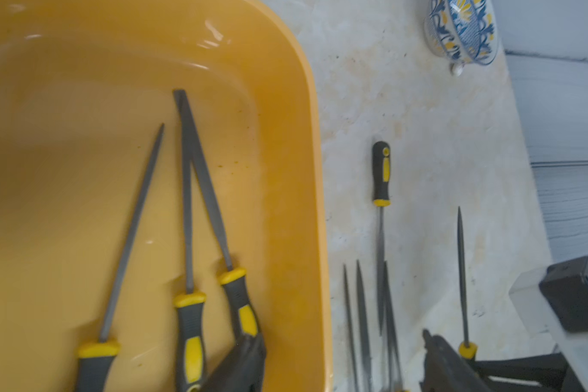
Prompt: In the wrist camera image, what side-to-side and up-down translation aligns the tool tip with the blue patterned bowl at pixel (458, 43)?
Response: Right: 15.2 cm, then up: 6.5 cm

Prompt: What's the along-axis gap between the gripper tips and the blue patterned bowl at pixel (458, 43)?
Response: About 30.8 cm

